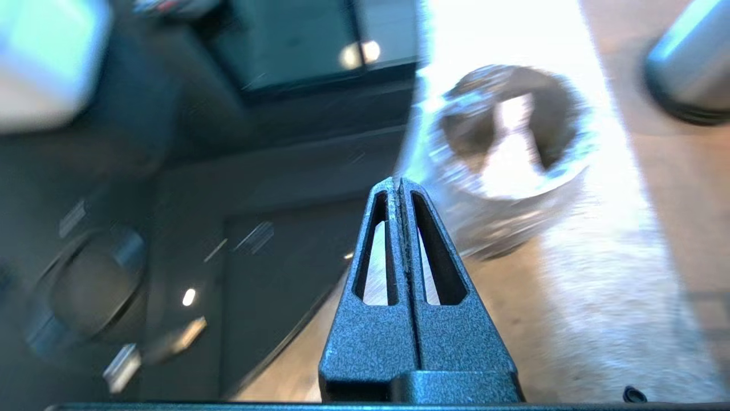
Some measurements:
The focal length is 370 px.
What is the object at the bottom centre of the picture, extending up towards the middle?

It is a dark, tapered gripper with elongated openings in its fingers.

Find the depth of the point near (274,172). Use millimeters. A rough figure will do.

381

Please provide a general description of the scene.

The photo looks past a dark gripper towards a blurred work area. Dark surfaces and indistinct items occupy the left side, while a shiny, round, open container stands on a pale strip to the right of centre. A brownish surface is visible on the far right, with part of a silvery object in the upper corner.

